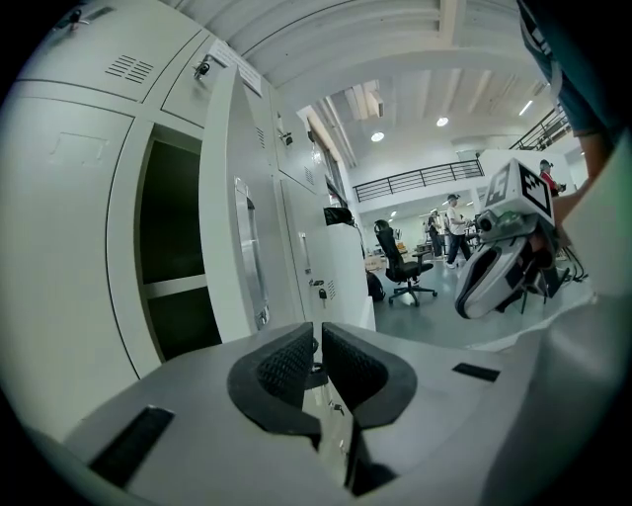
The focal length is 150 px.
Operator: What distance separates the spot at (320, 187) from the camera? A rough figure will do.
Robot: 29 inches
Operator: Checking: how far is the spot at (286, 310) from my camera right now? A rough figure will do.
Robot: 12 inches
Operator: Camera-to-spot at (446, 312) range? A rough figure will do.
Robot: 56 inches
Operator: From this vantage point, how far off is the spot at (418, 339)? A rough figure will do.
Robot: 47 inches
